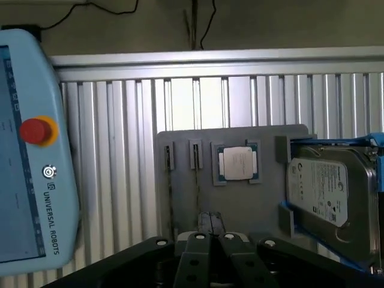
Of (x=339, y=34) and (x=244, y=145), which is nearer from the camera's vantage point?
(x=244, y=145)

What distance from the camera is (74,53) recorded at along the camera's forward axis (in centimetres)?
114.9

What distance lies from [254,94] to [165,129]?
0.134 meters

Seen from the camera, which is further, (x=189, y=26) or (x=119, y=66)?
(x=189, y=26)

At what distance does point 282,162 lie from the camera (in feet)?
1.054

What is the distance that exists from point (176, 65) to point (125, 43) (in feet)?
3.152

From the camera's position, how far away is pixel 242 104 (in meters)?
0.327

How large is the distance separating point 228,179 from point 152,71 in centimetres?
17.9

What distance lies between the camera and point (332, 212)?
0.221 metres

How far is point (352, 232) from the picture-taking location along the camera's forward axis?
197mm

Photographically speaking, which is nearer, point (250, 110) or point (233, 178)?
point (233, 178)

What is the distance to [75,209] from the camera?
0.292 meters

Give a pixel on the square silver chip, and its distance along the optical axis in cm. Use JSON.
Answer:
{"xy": [237, 163], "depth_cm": 30.6}

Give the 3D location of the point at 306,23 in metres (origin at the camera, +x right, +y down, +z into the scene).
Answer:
(0.572, -0.614, 1.165)

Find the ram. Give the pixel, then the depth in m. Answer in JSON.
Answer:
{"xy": [197, 189], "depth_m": 0.318}

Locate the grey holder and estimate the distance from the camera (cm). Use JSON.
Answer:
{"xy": [180, 141], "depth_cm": 31.9}

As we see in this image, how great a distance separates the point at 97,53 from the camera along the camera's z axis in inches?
45.23

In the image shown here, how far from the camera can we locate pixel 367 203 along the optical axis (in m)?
0.179

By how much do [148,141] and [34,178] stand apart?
0.144m

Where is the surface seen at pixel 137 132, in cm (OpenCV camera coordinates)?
(-7.5, -1.9, 32.7)
